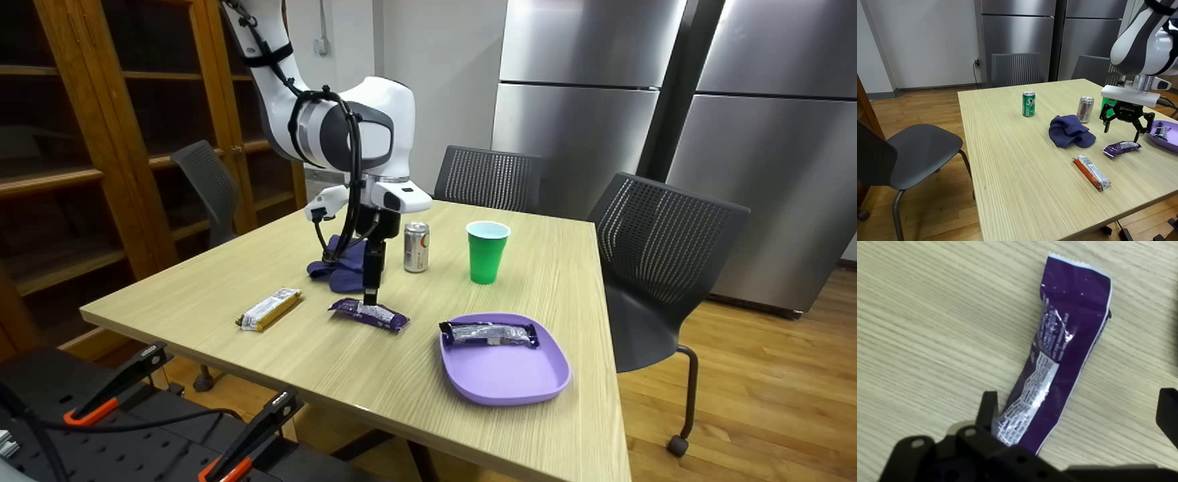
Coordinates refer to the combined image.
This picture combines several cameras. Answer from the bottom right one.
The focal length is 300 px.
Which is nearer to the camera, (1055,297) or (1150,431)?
(1055,297)

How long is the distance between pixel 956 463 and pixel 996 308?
0.12 m

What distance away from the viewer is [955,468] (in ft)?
0.34

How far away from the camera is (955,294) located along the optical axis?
19.8 cm

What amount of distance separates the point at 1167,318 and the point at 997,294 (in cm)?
11.1

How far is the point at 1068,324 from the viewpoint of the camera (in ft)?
0.54

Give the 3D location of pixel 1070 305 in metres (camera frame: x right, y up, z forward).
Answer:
(0.030, 0.031, 0.166)

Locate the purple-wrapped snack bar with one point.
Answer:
[1060,355]

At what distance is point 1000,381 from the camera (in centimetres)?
20.8

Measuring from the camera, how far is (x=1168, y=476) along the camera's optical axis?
0.09m

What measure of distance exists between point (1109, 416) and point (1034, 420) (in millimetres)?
61

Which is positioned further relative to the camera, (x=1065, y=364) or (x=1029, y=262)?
(x=1029, y=262)

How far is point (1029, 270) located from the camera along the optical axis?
0.19 meters

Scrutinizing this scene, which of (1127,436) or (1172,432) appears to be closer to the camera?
(1172,432)

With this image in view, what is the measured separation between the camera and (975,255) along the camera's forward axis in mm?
192

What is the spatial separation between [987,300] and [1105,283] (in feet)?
0.25

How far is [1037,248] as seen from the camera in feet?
0.62

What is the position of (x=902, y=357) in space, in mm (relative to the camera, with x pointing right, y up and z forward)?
(-81, 3, 211)
